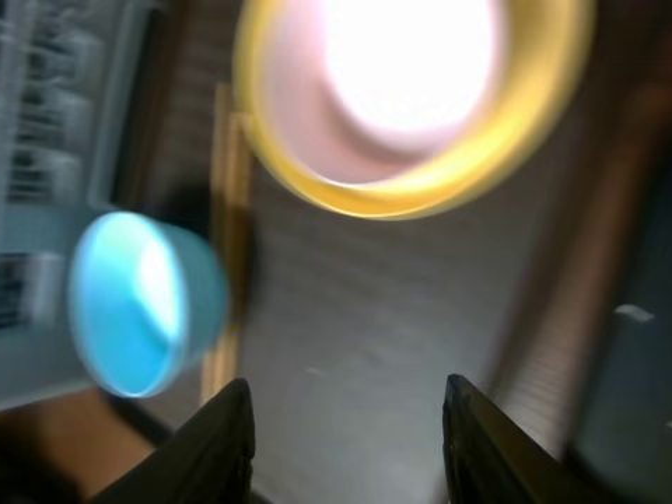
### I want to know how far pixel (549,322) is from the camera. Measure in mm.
approx. 223 millimetres

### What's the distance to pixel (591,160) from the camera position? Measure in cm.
approx. 21.2 centimetres

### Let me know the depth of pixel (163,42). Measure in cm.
approx. 32.8 centimetres

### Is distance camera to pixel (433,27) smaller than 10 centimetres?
nope

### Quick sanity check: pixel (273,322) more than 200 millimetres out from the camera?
yep

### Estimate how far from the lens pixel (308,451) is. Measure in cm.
approx. 29.3 centimetres

